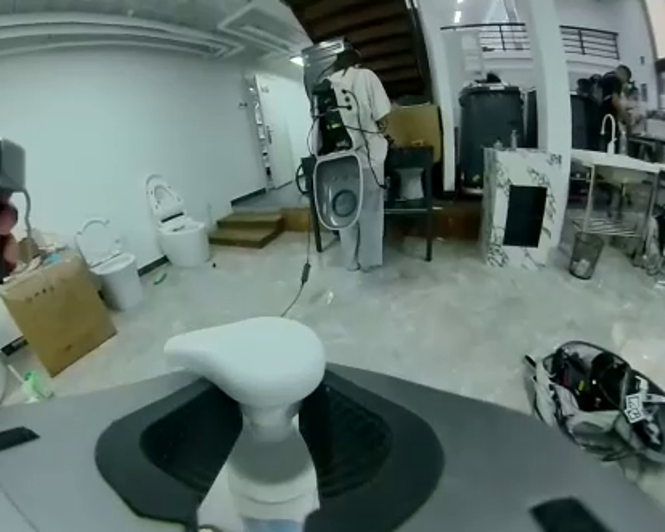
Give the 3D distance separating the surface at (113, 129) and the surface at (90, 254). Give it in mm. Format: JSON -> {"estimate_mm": 1290}
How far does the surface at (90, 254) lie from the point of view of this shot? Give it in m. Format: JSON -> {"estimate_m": 1.39}
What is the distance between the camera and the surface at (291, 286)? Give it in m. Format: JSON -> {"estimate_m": 1.78}
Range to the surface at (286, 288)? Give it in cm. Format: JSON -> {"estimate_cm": 177}
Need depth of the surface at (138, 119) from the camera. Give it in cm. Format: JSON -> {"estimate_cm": 173}
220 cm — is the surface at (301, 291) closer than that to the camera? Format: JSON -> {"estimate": true}
